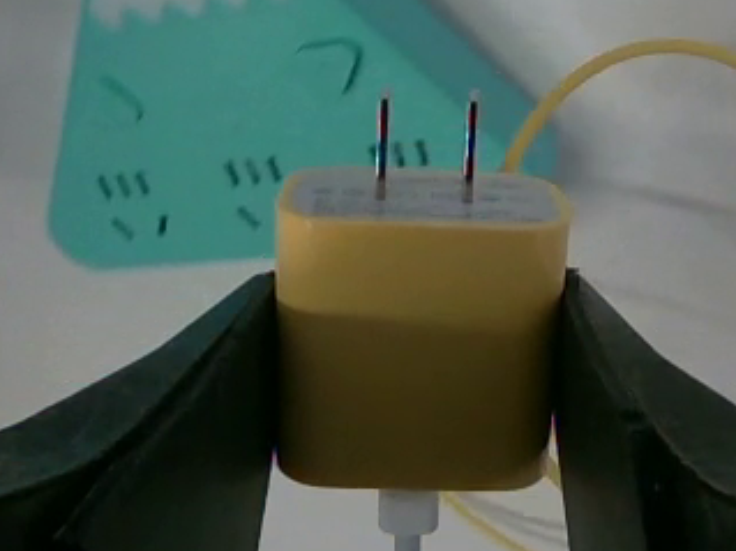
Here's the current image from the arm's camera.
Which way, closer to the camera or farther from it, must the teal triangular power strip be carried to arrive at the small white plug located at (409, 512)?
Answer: closer
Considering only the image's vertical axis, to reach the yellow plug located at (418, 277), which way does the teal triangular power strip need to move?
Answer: down
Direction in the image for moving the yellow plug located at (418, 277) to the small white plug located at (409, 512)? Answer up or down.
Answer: down
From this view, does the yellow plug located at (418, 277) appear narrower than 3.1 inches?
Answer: Yes.
